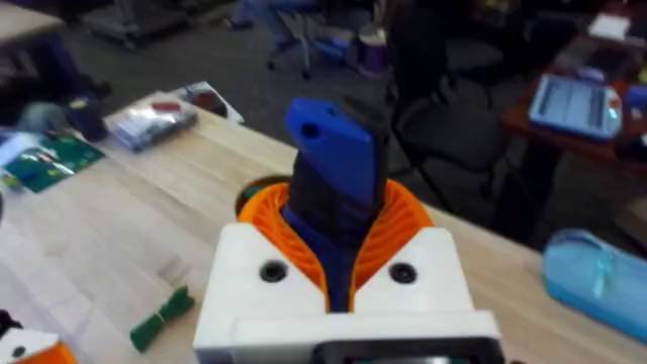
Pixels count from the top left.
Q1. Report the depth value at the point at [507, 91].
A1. about 2804 millimetres

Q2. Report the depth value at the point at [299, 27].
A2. about 3561 millimetres

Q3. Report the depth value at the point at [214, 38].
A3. about 4088 millimetres

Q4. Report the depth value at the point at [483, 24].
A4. about 2760 millimetres

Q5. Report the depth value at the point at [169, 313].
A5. about 579 millimetres

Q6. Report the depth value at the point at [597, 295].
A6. about 537 millimetres

